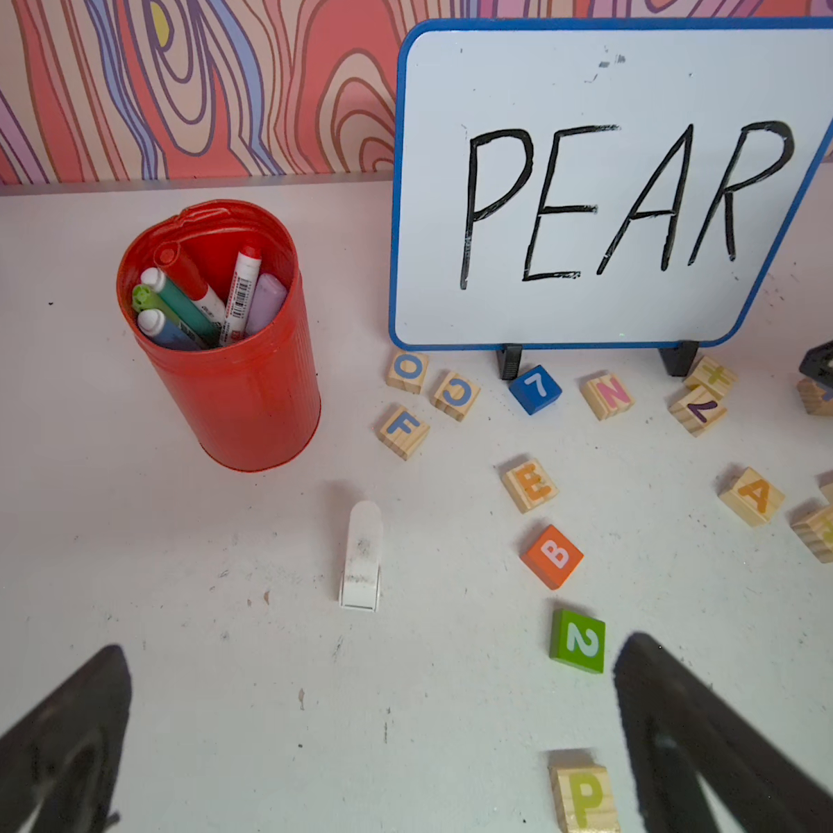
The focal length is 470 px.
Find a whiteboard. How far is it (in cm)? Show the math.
Location: (534, 258)
Edge pixels: (395, 185), (808, 183)
Apparent span = sqrt((808 - 395)**2 + (185 - 183)**2) = 413 px
Actual span ~ 29.9 cm
Depth = focal length * actual span / apparent span = 470 * 29.9 / 413 = 34.0 cm
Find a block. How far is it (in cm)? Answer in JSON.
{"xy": [752, 495], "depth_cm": 35.0}
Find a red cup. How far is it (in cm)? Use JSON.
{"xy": [243, 389], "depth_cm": 26.6}
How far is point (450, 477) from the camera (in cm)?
36.8
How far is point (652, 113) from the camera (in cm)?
31.1
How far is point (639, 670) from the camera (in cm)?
8.6
